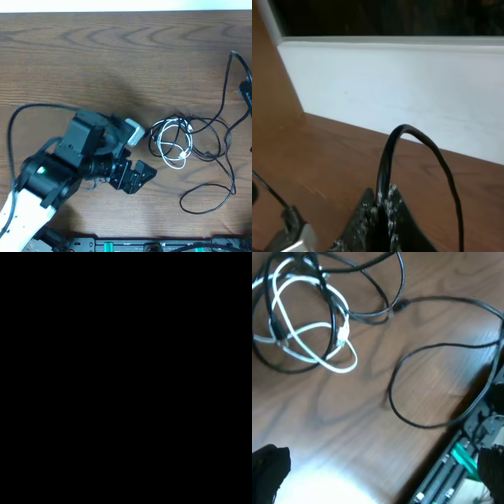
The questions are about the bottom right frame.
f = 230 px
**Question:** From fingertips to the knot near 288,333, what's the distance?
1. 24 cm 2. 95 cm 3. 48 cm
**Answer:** 1

